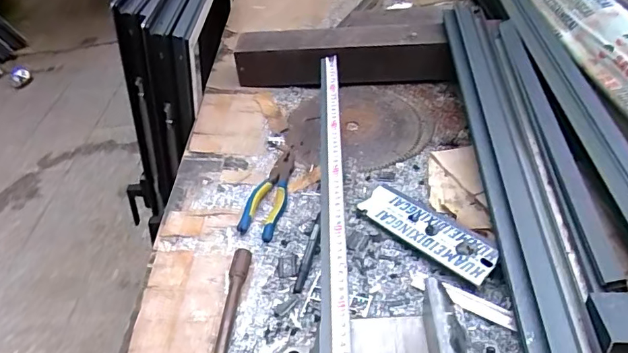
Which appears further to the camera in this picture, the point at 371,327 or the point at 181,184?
the point at 181,184

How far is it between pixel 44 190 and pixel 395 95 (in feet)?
4.960

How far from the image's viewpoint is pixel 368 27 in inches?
37.76

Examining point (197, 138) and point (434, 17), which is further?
point (434, 17)

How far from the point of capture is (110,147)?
81.10 inches

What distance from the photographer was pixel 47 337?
1412mm

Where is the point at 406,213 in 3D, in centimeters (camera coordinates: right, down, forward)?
(13.0, 5.2, 68.8)

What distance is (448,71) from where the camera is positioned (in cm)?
93.6

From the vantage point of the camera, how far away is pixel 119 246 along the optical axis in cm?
165.3

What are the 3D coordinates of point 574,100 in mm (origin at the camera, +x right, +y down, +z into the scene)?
(415, -121, 783)

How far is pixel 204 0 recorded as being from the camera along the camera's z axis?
0.848 m

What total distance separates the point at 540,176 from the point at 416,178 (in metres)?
0.183

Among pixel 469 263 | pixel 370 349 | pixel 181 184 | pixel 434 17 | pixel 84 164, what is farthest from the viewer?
pixel 84 164

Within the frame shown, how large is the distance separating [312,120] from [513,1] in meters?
0.508

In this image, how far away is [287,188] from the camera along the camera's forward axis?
2.504 ft

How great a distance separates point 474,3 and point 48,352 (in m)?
1.457

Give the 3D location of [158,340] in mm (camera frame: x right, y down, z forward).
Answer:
(-187, 196, 587)

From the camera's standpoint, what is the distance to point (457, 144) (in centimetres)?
83.2

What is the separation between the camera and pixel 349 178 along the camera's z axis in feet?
2.592

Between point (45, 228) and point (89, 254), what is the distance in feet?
0.755

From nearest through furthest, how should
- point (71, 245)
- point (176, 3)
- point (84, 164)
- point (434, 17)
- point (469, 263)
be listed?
point (469, 263)
point (176, 3)
point (434, 17)
point (71, 245)
point (84, 164)

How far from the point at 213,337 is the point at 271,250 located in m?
0.143

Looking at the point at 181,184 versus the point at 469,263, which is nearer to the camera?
the point at 469,263
